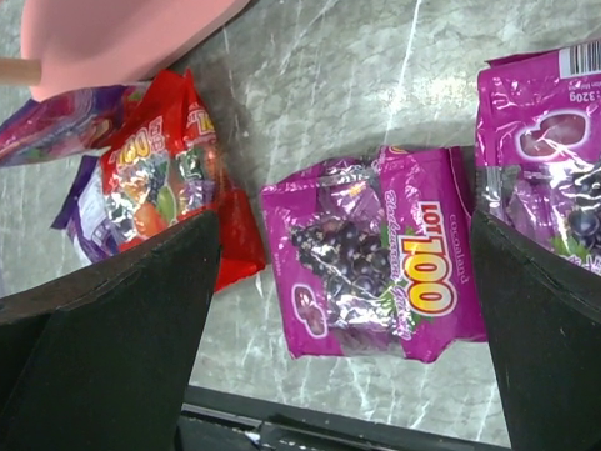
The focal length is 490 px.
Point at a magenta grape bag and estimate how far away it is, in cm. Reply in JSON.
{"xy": [369, 235], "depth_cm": 32.0}
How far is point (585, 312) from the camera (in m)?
0.074
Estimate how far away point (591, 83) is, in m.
0.248
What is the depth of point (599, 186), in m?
0.253
